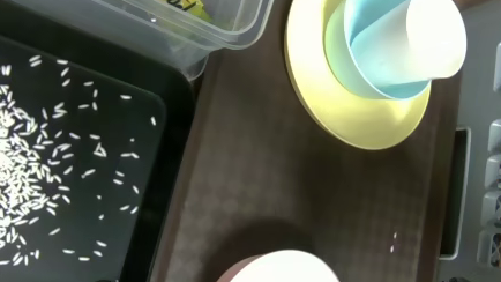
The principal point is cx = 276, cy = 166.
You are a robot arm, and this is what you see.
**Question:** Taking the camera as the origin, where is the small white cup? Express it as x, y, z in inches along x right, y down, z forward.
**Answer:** (4.1, -3.7, 11.8)

